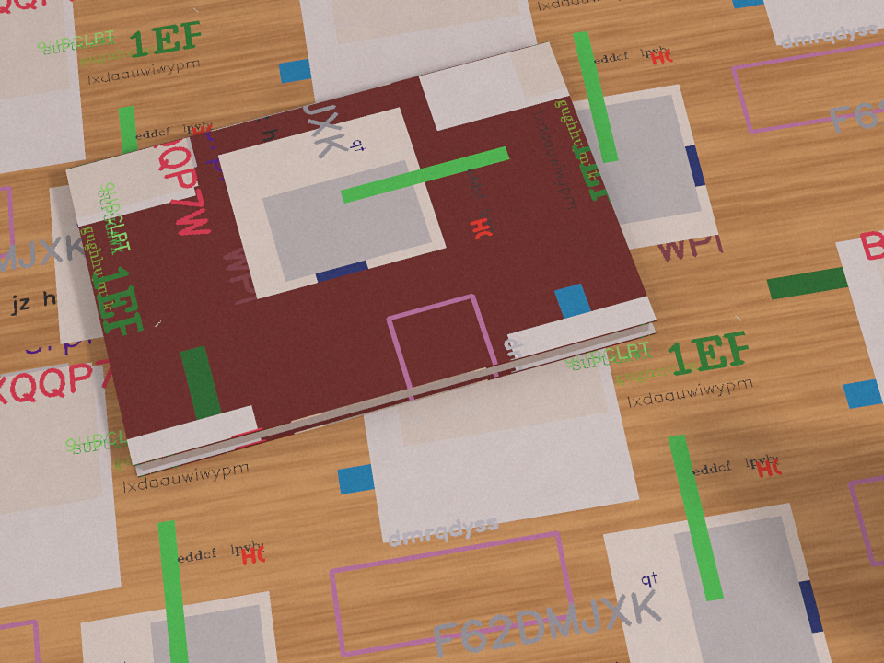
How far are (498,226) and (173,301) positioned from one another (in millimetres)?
112

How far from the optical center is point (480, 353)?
0.679 m

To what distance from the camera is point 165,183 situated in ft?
2.365

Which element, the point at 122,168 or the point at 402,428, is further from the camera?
the point at 122,168

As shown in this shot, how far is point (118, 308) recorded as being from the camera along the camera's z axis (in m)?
0.697

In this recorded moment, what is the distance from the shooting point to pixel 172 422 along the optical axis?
67.4 cm

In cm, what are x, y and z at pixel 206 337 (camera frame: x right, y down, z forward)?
(-7.8, 0.2, 68.9)

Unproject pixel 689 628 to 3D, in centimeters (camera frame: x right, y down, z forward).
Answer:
(7.6, 9.1, 63.8)

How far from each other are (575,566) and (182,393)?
14.0 centimetres

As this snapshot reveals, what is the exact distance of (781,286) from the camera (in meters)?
0.695

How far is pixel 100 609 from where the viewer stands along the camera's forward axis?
0.654 meters

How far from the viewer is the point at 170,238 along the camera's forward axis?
709 millimetres

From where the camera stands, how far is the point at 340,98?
0.734 meters

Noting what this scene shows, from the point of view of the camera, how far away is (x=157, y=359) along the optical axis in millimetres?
686

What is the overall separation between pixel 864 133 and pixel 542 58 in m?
0.115

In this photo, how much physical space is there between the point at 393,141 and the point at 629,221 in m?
0.087

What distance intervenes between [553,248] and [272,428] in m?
0.112

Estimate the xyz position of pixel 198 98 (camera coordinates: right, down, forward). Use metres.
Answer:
(-0.088, -0.084, 0.750)

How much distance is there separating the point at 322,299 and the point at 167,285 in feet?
0.175

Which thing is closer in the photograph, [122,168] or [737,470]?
[737,470]

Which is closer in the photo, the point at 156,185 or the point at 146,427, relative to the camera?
the point at 146,427
